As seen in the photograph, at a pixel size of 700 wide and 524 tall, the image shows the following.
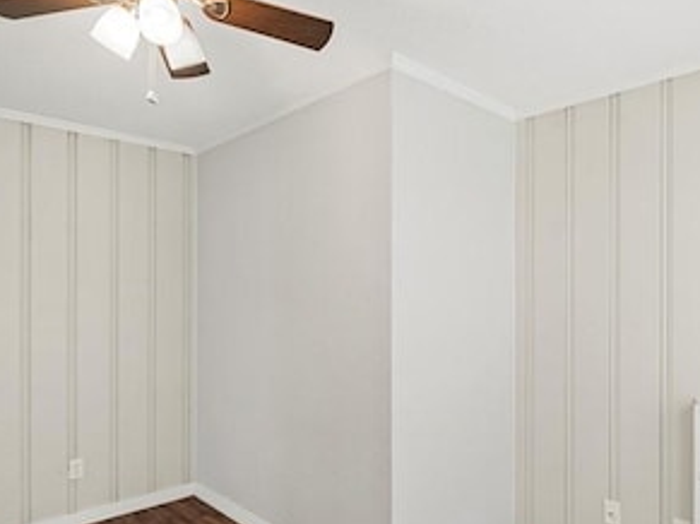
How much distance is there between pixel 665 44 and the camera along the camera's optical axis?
233cm

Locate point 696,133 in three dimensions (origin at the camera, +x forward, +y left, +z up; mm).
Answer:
(2479, -1579, 574)

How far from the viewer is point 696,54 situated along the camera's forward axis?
7.91 ft

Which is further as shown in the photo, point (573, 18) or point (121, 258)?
point (121, 258)

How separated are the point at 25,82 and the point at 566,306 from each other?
118 inches

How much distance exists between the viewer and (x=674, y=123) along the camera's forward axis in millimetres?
2550

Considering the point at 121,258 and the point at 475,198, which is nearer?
the point at 475,198

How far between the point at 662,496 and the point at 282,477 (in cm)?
195

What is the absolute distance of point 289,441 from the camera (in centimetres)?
311

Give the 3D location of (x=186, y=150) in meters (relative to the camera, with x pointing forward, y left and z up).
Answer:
(4.12, 1.12, 0.77)

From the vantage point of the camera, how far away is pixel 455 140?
2867 millimetres

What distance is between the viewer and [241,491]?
348cm

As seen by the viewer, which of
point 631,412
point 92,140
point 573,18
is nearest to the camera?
point 573,18

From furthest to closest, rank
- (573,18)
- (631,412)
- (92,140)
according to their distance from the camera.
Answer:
(92,140) > (631,412) > (573,18)

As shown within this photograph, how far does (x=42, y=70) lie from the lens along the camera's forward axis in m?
2.86

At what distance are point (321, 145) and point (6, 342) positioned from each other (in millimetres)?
2162

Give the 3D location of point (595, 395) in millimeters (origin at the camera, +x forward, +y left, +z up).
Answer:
(2775, -1272, -694)

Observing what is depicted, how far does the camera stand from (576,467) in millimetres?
2828

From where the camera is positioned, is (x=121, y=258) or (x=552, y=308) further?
(x=121, y=258)

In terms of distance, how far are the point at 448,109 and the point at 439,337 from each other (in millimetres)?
1142

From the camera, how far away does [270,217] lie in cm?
335

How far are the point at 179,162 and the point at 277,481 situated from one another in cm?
229

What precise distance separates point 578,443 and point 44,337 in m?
3.14
